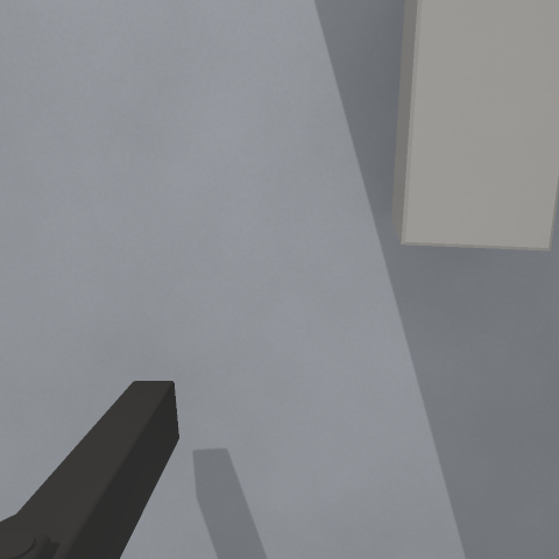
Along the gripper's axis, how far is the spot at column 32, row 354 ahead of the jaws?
Still 19 mm.
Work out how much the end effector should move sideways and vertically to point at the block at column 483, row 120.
It needs 11 mm to the right and 64 mm up.
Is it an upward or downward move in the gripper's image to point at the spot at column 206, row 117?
I'd say up.
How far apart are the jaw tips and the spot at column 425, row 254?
37 mm from the fingertips.
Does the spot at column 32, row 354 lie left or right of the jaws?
Should be left.
